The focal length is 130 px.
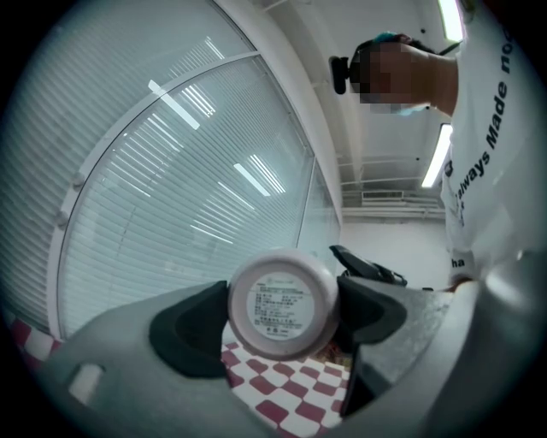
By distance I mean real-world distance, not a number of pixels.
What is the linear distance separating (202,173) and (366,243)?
3.753 meters

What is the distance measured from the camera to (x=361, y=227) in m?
3.237

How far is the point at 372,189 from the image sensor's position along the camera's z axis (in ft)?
9.722

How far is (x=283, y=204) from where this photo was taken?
88.1cm

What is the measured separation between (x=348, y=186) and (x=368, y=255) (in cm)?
188.6

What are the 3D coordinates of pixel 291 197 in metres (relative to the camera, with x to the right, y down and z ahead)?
(0.096, -0.162, 0.974)

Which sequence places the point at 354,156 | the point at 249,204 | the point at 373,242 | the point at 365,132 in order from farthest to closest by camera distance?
the point at 373,242, the point at 354,156, the point at 365,132, the point at 249,204

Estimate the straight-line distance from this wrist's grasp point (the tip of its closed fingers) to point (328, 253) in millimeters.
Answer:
2242

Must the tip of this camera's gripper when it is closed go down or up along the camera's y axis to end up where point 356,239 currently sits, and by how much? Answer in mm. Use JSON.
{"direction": "down", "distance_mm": 508}

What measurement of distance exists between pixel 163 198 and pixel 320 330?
47.5 cm

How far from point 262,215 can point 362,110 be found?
242.4 cm

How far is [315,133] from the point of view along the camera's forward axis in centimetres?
146.5

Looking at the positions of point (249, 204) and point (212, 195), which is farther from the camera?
point (249, 204)

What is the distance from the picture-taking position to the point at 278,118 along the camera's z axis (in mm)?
812

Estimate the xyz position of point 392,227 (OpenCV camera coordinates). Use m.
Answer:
(3.154, 0.268, 2.872)

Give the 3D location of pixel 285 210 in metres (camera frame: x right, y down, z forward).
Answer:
(0.053, -0.059, 0.912)

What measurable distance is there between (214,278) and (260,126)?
32.43 inches

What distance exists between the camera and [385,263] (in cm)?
257.7

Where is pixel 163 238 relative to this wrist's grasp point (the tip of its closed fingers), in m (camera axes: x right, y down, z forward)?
(-0.363, 0.008, 0.209)

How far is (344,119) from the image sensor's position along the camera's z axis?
1.717 meters

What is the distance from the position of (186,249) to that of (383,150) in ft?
10.673

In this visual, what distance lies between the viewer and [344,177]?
10.122 ft

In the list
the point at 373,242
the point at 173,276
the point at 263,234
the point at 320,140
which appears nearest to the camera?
the point at 173,276

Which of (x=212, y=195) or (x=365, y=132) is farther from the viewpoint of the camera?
(x=365, y=132)

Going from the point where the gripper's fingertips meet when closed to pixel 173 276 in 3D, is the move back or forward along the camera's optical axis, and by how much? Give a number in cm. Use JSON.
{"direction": "forward", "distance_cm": 22.4}

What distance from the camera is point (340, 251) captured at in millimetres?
159

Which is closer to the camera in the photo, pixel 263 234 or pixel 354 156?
pixel 263 234
